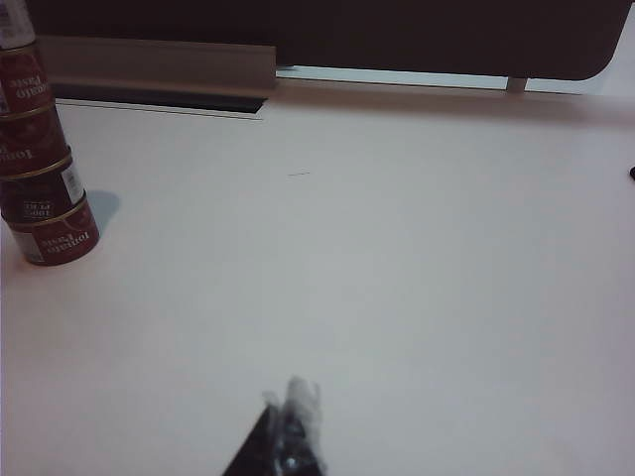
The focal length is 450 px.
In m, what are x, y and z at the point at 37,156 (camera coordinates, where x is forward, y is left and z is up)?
(0.281, 0.177, 0.050)

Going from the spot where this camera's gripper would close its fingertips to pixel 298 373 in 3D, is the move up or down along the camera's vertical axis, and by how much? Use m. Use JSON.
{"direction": "down", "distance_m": 0.039}

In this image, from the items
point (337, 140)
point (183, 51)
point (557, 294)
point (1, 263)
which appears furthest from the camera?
point (183, 51)

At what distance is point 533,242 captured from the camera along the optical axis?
34.4cm

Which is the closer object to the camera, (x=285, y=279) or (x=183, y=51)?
(x=285, y=279)

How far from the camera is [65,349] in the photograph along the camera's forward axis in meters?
0.26

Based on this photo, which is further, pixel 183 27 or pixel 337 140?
pixel 183 27

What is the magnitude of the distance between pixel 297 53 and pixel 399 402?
52.4 cm

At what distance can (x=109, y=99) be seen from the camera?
0.59 metres

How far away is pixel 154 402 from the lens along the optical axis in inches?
9.26

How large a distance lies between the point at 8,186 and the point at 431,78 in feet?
1.77

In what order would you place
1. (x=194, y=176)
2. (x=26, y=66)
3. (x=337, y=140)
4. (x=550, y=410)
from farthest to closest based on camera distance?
(x=337, y=140)
(x=194, y=176)
(x=26, y=66)
(x=550, y=410)

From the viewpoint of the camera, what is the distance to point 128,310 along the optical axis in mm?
287

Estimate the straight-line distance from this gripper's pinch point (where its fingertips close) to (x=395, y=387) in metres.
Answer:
0.16

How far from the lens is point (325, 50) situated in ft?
2.03

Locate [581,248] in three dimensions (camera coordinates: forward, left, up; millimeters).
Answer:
(339, -193, -9)

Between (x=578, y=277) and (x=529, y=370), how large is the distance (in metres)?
0.10

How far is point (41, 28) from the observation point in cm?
67.5

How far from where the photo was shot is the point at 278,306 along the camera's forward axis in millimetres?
290

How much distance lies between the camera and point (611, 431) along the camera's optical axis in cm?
22.2

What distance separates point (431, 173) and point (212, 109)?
29.2 centimetres

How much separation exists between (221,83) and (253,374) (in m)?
0.49

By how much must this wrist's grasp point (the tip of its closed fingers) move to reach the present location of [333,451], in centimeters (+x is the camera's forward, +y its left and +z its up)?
(11.8, -1.4, -6.5)

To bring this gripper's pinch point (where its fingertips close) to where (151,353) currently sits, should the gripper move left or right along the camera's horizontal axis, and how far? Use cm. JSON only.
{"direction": "left", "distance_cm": 9.0}

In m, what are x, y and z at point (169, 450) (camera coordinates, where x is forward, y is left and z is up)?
(0.215, 0.073, -0.101)

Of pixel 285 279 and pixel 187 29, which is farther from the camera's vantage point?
pixel 187 29

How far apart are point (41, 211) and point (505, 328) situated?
306 millimetres
